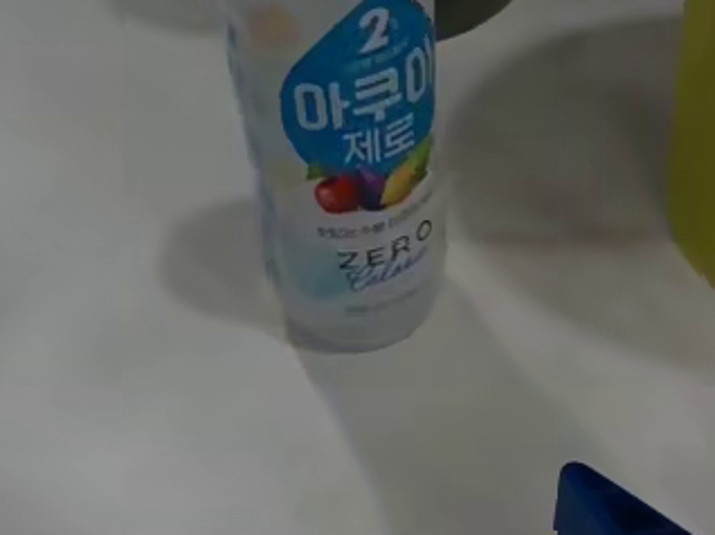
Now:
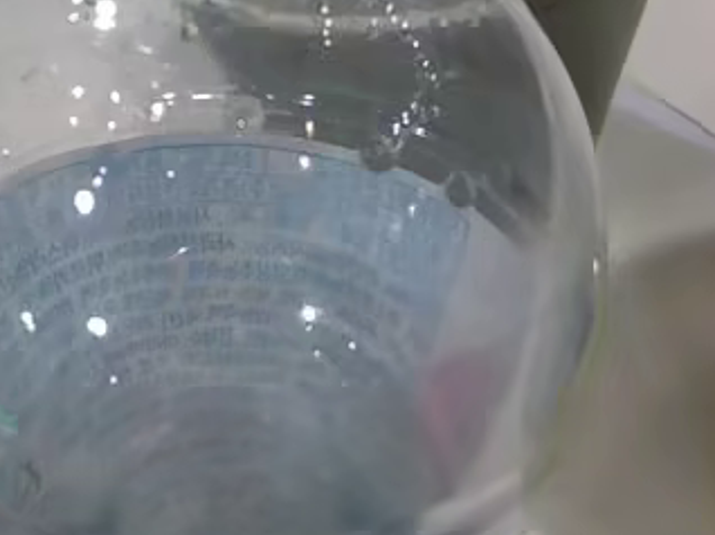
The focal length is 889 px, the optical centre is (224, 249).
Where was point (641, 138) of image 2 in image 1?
out of view
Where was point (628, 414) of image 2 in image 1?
[564, 127]
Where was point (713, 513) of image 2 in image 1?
[654, 190]
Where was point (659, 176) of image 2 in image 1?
out of view
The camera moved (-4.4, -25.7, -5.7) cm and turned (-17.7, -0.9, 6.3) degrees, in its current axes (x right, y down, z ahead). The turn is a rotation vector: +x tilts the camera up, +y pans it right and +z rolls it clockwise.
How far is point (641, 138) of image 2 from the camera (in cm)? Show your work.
In image 1: out of view, so can't triangulate
Estimated depth ≈ 46.1 cm
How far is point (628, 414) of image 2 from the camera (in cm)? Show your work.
In image 1: (564, 127)
Lens distortion: small
Without the rotation = (564, 127) rotated by (17.7, 0.9, -6.3) degrees = (584, -220)
Disparity in y = -220 − 414 = -634 px
Pixels from centre = -220 − 249 = -469 px
Depth = (focal length × move down − pixels from centre × move ahead) / disparity = (889 × (-25.7) − (-469) × (-5.7)) / (-634) = (-22847.3 − 2673.3) / (-634) = -25520.6 / (-634) = 40.3 cm
